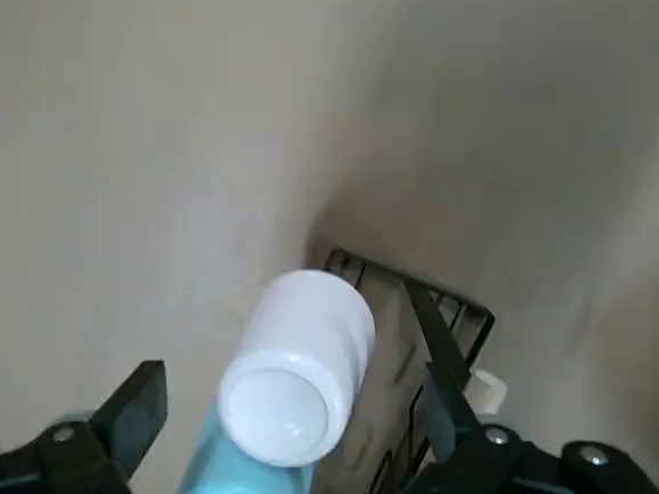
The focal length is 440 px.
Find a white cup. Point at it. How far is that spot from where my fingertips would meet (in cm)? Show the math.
Where the fingertips would meet: at (297, 370), depth ≈ 15.6 cm
White cup: at (294, 374), depth ≈ 17.0 cm
Forward = object depth − fingertip depth = 17.0 − 15.6 = 1.4 cm
Right of the fingertips ≈ -0.2 cm
Down from the fingertips ≈ 0.6 cm
Distance = √(forward² + right² + down²) = √(1.4² + (-0.2)² + 0.6²) = 1.5 cm
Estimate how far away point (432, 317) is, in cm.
26.8
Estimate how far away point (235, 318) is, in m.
0.352
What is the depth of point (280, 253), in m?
0.344
